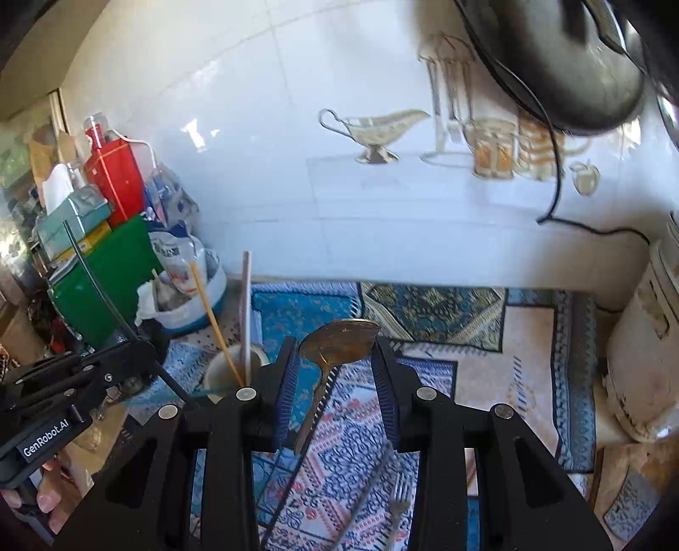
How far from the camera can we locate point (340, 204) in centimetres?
35.7

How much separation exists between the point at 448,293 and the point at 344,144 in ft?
0.85

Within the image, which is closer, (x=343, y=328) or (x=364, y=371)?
(x=343, y=328)

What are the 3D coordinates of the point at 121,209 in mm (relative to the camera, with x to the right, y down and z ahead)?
(-461, -155, 420)

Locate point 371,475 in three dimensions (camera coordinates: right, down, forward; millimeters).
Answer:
(47, 232, 246)

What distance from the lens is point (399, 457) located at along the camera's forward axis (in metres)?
0.26

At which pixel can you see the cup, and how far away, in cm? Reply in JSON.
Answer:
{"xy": [225, 369], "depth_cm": 32.0}

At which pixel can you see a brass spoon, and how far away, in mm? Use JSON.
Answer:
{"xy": [340, 343], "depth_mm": 111}

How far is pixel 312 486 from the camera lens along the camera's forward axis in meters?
0.24

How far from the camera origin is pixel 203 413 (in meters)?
0.07

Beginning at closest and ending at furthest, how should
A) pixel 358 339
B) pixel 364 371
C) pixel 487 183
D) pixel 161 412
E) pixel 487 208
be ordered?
pixel 161 412
pixel 358 339
pixel 487 183
pixel 487 208
pixel 364 371

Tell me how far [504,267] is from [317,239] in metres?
0.29

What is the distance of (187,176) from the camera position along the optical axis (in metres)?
0.41

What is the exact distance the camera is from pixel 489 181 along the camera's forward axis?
25.7cm

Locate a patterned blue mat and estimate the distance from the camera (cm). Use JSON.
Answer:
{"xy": [433, 305], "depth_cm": 39.1}

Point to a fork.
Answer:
[399,505]

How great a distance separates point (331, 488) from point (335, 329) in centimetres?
26.1

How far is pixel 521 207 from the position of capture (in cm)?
25.8

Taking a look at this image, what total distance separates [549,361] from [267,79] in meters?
0.57

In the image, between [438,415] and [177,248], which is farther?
[177,248]

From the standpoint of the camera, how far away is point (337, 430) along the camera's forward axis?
30.2cm
